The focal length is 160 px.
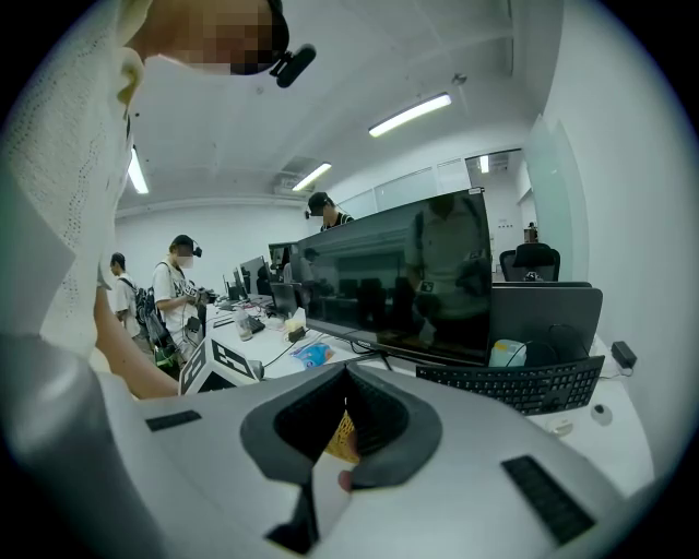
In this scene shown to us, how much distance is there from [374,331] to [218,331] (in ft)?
3.99

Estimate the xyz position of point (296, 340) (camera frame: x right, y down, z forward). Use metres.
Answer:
(-0.260, 0.287, 0.768)

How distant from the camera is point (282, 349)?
70.9 centimetres

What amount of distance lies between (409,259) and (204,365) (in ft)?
1.24

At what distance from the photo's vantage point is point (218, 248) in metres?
3.17

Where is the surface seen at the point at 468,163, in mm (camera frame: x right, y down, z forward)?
(1820, -1823, 1868)

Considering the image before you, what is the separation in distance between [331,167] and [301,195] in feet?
3.97

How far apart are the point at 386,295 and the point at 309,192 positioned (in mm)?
4588

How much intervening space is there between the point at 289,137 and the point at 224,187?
1.90 metres

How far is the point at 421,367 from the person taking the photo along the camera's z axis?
0.999ft

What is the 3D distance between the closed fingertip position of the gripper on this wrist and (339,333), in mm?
452

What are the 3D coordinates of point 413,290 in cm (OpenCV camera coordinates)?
(14.5, 2.0, 35.6)

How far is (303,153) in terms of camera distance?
292.6cm

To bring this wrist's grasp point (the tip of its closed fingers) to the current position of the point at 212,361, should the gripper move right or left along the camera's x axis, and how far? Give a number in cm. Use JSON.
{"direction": "left", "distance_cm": 11.2}

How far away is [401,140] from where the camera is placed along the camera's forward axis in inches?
90.57

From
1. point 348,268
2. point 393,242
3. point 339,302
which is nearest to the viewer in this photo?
point 393,242

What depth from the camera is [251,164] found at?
9.042ft

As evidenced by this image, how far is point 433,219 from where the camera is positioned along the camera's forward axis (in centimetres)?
30.7

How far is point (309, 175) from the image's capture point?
2818 millimetres

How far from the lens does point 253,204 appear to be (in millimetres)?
3629

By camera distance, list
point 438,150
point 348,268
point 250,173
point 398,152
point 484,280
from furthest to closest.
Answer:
point 250,173
point 398,152
point 438,150
point 348,268
point 484,280

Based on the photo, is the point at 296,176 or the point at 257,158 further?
the point at 296,176

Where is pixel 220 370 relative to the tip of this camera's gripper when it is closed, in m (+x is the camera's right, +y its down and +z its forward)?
(-0.106, 0.025, 0.006)

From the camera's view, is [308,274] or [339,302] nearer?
[339,302]

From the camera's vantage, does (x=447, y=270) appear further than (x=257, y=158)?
No

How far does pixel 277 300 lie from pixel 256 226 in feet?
11.58

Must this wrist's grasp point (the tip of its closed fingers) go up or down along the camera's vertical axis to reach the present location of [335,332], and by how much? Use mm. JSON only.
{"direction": "down", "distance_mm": 121}
